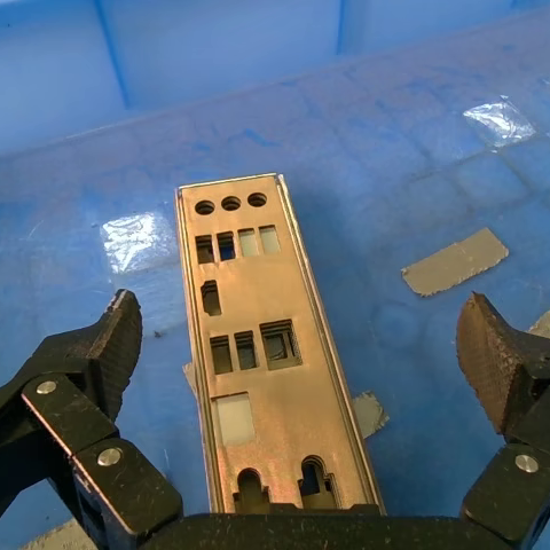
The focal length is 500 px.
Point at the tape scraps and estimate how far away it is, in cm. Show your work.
Position in the image: (453, 260)
Edge pixels: (446, 246), (464, 281)
Apparent size = sqrt((464 - 446)**2 + (281 - 246)**2) = 39 px
True size ~ 1.7 cm
Depth = focal length * true size / apparent size = 500 * 1.7 / 39 = 21.8 cm
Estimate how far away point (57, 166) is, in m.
0.25
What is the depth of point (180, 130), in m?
0.27
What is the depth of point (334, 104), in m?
0.27
